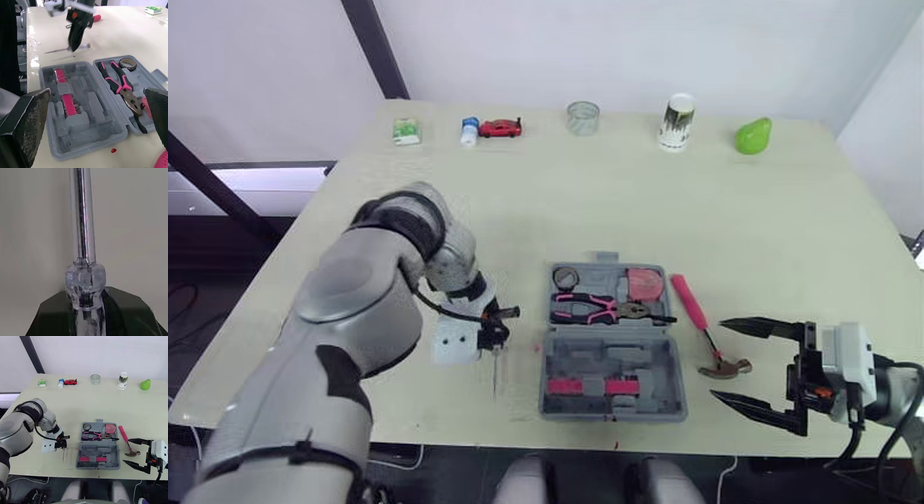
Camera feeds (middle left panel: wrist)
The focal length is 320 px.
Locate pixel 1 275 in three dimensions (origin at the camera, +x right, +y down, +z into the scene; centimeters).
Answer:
(-3.1, 0.9, 11.8)

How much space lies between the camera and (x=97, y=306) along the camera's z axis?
0.313ft

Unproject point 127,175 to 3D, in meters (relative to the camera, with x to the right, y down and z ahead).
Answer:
(0.014, -0.025, 0.109)

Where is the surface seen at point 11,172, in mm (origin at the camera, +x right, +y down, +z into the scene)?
(-25, -28, 112)

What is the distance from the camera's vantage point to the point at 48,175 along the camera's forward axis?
0.363 ft

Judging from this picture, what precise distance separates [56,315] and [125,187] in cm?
5.1

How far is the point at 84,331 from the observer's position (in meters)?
0.09

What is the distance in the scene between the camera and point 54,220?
113 mm

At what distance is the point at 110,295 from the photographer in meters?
0.09

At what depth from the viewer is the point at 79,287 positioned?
0.10 metres

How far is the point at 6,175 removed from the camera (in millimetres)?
112

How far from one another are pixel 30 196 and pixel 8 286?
3.4 centimetres

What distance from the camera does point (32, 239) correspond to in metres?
0.12

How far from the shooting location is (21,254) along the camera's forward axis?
0.12 m
